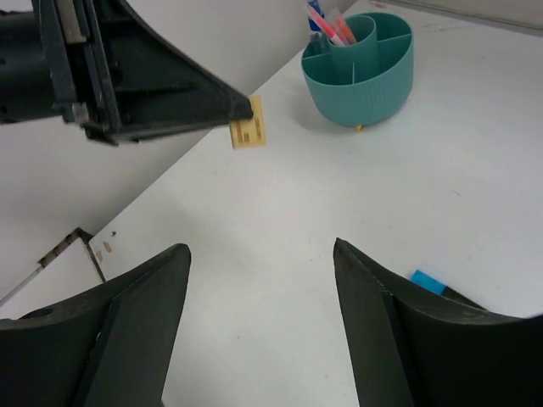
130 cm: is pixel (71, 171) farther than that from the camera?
nope
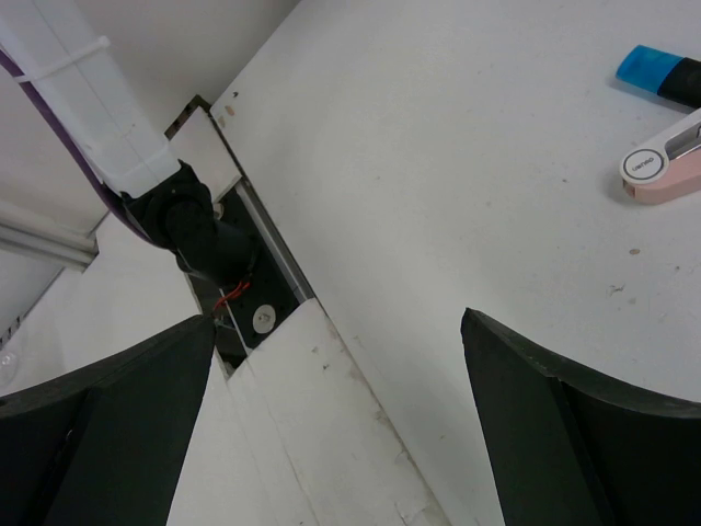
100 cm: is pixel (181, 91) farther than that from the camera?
nope
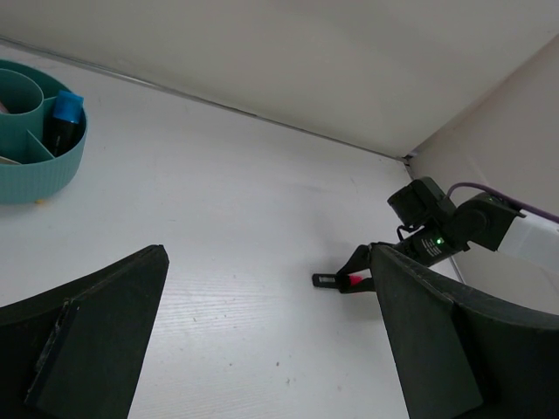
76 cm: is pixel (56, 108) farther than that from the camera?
nope
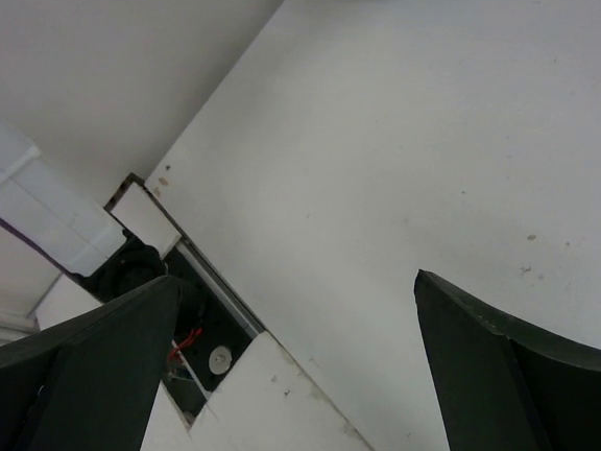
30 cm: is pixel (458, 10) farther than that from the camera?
yep
